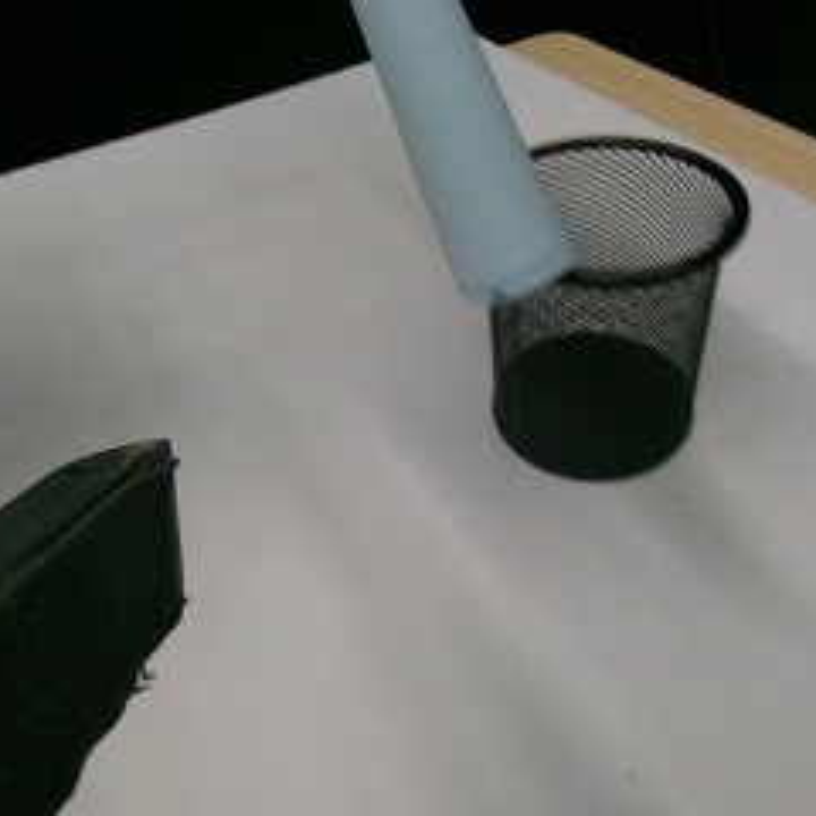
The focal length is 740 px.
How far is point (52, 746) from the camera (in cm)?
6.5
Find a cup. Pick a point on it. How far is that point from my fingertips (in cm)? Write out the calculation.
Where the fingertips would meet: at (523, 450), depth ≈ 11.2 cm
Cup: at (600, 338), depth ≈ 23.8 cm
Forward = object depth - fingertip depth = 23.8 - 11.2 = 12.6 cm
Right of the fingertips ≈ 3.5 cm
Down from the fingertips ≈ -2.9 cm
Distance = √(forward² + right² + down²) = √(12.6² + 3.5² + (-2.9)²) = 13.4 cm
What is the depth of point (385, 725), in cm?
22.8
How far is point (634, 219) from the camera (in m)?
0.284
